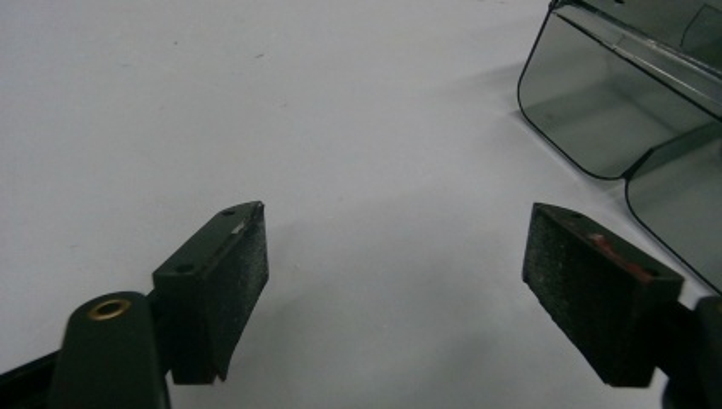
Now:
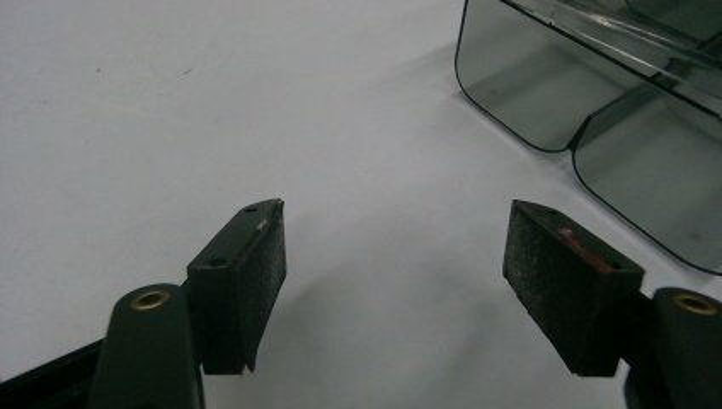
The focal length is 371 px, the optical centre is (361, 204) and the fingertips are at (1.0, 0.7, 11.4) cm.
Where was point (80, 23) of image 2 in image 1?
out of view
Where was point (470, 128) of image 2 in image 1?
[524, 147]
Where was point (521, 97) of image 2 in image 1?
[581, 123]
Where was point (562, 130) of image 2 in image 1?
[619, 159]
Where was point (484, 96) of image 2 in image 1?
[540, 118]
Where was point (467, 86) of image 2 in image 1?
[526, 106]
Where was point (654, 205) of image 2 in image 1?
[704, 241]
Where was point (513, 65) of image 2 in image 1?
[577, 91]
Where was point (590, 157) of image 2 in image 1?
[643, 189]
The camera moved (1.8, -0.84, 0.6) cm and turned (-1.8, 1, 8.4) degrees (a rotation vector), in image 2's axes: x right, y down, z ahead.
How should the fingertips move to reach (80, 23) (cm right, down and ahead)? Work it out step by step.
Match in image 1: out of view, so can't triangulate
Estimated depth ≈ 20.6 cm
Right of the camera ≈ -15.8 cm
Down from the camera ≈ -10.2 cm
Offset = (right, down, depth) - fingertips = (-15.8, -10.2, 20.6) - (1.0, 0.7, 11.4) = (-16.8, -10.9, 9.2) cm
If I closed now, would that point be between the fingertips? no
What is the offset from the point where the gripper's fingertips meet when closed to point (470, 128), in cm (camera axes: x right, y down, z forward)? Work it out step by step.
Match in image 1: (524, 147)
Lens distortion: small
Without the rotation = (524, 147) rotated by (1.8, -1, -8.4) degrees = (506, 113)
Parallax in x = 506 - 470 = 36 px
Pixels from centre = 506 - 361 = 145 px
Depth = (focal length × move right - pixels from centre × move ahead) / parallax = (371 × 1.8 - 145 × 0.6) / 36 = (667.8 - 87) / 36 = 580.8 / 36 = 16.1 cm
Right of the camera = (x - centre x) × depth / focal length = (470 - 361) × 16.1 / 371 = 4.7 cm
Down from the camera = (y - centre y) × depth / focal length = (128 - 204) × 16.1 / 371 = -3.3 cm
Offset = (right, down, depth) - fingertips = (4.7, -3.3, 16.1) - (1.0, 0.7, 11.4) = (3.7, -4.0, 4.7) cm
If I closed now, would that point be between the fingertips? no
